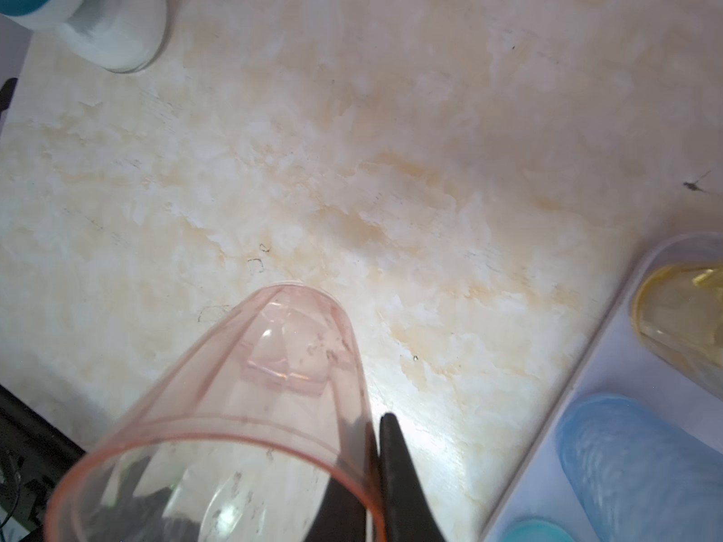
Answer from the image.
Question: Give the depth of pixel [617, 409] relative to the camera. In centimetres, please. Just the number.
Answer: 18.0

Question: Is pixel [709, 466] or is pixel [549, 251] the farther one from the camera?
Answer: pixel [549, 251]

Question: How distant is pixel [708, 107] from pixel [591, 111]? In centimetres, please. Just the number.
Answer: 6.6

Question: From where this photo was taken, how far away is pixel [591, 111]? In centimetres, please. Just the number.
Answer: 19.1

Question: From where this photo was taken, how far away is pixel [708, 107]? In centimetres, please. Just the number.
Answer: 17.8

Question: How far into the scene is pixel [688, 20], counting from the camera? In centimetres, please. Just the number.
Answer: 17.6

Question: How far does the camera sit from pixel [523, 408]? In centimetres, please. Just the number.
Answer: 21.4

